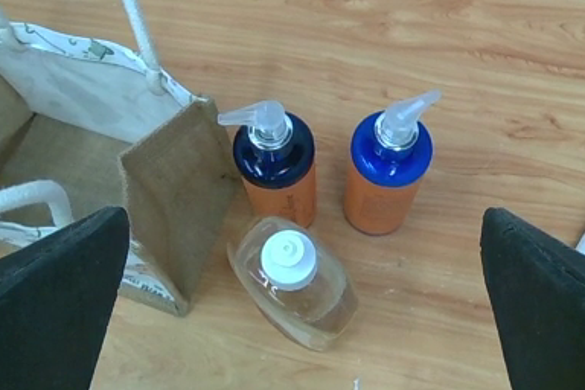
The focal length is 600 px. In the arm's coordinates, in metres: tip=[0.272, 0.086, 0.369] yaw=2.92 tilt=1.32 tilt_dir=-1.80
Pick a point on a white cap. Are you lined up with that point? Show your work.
White cap: at (294, 279)
Going straight down, the gripper lands at: (311, 367)
Offset right in the picture ≈ -0.007 m
Offset up in the picture ≈ 0.028 m
Picture right, in the arm's axes = (cos(yaw), sin(yaw)) = (cos(2.92), sin(2.92)) = (-0.976, 0.220)
Picture up, in the arm's axes = (-sin(yaw), cos(yaw)) = (-0.220, -0.976)
Move = offset right * picture right + offset up * picture up = -0.007 * (-0.976, 0.220) + 0.028 * (-0.220, -0.976) = (0.001, -0.029) m
New position = tip + move = (0.272, 0.086) + (0.001, -0.029) = (0.273, 0.057) m
Length of the move = sqrt(0.001^2 + (-0.029)^2) = 0.029 m
Lined up (within 0.02 m)? 0.029 >= 0.02, so no
